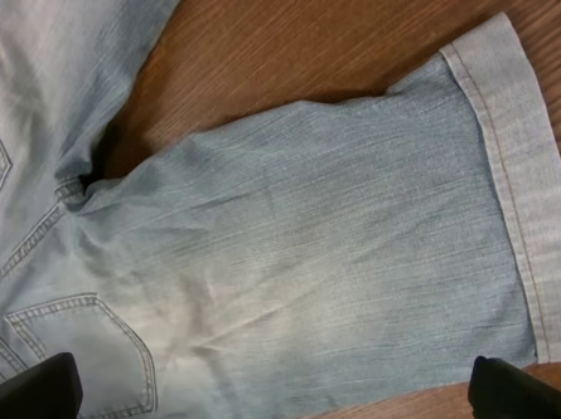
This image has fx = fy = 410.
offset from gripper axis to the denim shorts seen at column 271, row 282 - 1.0 centimetres to the left and 8.8 centimetres down
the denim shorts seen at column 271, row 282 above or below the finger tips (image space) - above
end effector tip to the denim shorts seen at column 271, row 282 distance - 19.9 centimetres
